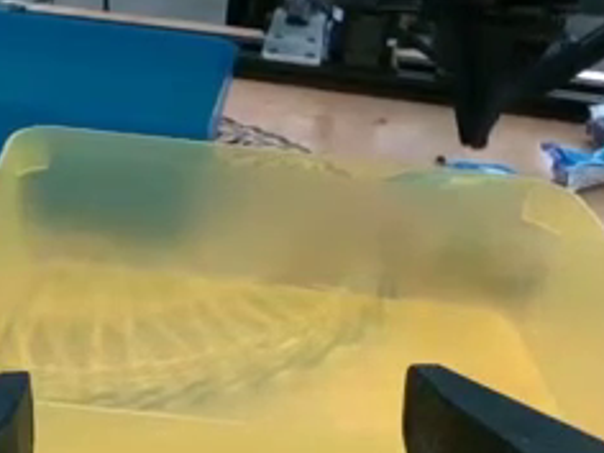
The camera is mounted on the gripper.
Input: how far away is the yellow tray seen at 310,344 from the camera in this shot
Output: 385 mm
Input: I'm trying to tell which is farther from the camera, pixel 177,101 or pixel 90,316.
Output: Pixel 177,101
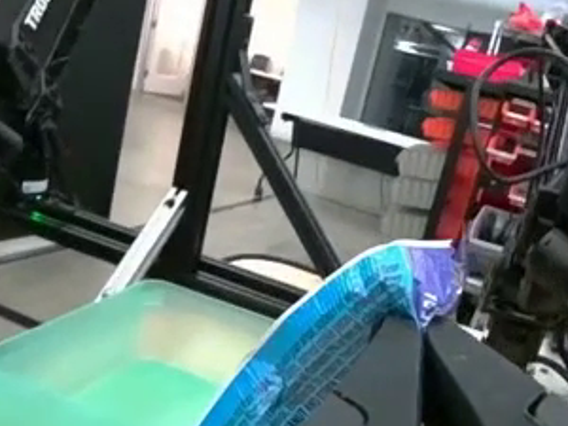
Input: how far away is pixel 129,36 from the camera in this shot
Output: 3189 mm
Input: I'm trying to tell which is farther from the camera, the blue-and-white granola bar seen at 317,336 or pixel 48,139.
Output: Pixel 48,139
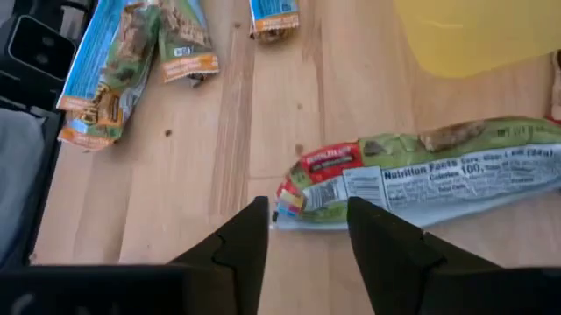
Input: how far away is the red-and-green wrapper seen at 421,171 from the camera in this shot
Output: 121 mm
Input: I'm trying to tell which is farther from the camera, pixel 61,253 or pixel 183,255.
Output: Pixel 61,253
